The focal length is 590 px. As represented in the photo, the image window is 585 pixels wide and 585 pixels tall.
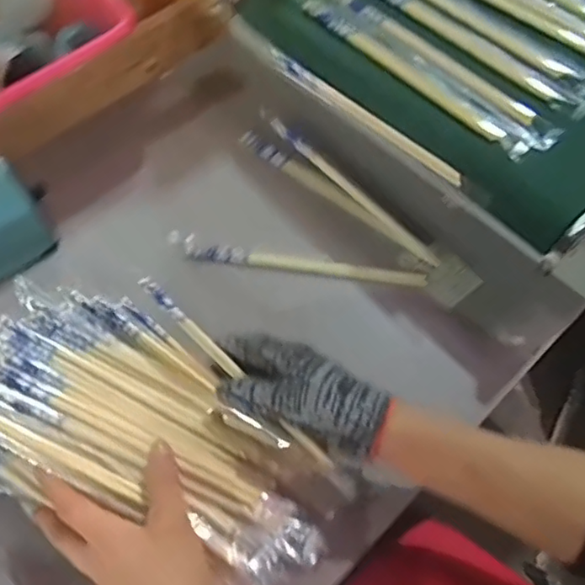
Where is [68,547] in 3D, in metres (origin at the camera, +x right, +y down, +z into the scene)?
(-0.148, 0.168, 0.397)

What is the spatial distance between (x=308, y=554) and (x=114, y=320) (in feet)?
0.790

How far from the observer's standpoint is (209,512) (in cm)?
39.2

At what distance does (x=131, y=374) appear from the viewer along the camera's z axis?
45.5 cm

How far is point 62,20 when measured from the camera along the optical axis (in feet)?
2.176

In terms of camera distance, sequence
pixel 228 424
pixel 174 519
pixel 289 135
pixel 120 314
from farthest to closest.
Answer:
pixel 289 135 → pixel 120 314 → pixel 228 424 → pixel 174 519

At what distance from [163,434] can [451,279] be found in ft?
0.926

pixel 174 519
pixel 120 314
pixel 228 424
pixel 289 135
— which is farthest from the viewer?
pixel 289 135

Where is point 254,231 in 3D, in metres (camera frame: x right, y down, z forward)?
(-0.039, -0.062, 0.603)

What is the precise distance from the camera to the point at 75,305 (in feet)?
1.640

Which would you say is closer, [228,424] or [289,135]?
[228,424]

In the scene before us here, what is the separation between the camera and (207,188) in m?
0.619

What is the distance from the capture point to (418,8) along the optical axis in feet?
1.804

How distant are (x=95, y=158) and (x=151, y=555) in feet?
1.393

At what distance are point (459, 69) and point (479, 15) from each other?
75mm

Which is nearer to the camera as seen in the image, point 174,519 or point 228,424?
point 174,519

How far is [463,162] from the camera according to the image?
477 millimetres

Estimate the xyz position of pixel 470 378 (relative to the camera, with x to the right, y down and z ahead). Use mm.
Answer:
(150, 72, 500)

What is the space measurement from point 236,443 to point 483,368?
8.68 inches

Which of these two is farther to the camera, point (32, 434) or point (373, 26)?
point (373, 26)

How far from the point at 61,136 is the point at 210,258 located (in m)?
0.225

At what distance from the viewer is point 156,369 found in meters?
0.462

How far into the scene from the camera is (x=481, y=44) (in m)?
0.528
